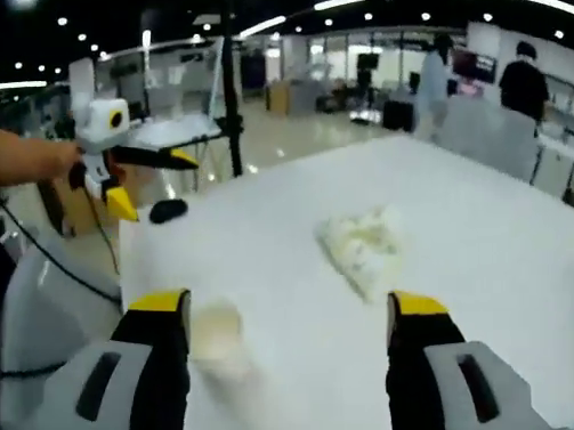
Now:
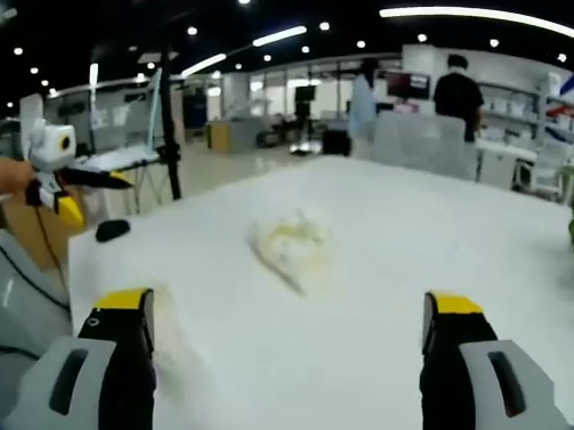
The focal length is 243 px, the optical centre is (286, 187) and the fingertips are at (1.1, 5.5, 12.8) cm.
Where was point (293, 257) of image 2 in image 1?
[367, 266]
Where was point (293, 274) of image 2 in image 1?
[364, 283]
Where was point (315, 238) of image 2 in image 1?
[389, 246]
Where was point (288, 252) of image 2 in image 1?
[362, 260]
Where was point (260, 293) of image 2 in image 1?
[327, 299]
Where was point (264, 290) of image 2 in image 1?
[331, 296]
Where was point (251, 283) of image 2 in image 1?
[317, 283]
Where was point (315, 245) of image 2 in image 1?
[389, 253]
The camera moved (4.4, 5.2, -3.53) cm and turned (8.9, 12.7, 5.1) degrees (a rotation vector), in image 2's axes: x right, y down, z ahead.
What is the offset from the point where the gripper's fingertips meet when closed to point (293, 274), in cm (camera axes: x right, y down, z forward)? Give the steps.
Match in image 1: (364, 283)
Lens distortion: too large to triangulate
Estimated depth ≈ 34.3 cm
Right of the camera ≈ 1.2 cm
Down from the camera ≈ 12.9 cm
Offset = (right, down, depth) - fingertips = (1.2, 12.9, 34.3) - (1.1, 5.5, 12.8) = (0.1, 7.4, 21.5) cm
Between the fingers? no
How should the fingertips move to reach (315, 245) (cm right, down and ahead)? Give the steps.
Match in image 1: (389, 253)
Lens distortion: too large to triangulate
Estimated depth ≈ 36.7 cm
Right of the camera ≈ 4.6 cm
Down from the camera ≈ 9.1 cm
Offset = (right, down, depth) - fingertips = (4.6, 9.1, 36.7) - (1.1, 5.5, 12.8) = (3.5, 3.6, 23.9) cm
Between the fingers? no
